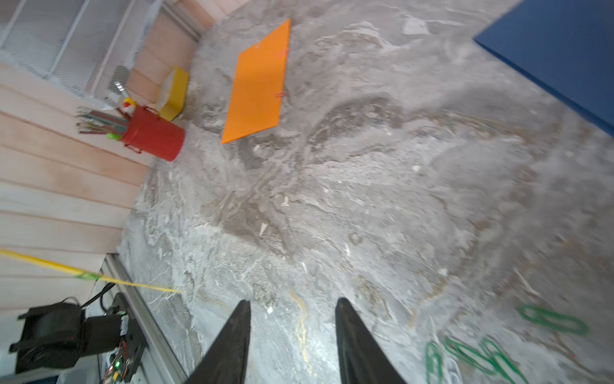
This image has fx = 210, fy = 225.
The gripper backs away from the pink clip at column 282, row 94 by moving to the right.
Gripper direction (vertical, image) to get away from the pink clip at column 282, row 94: down.
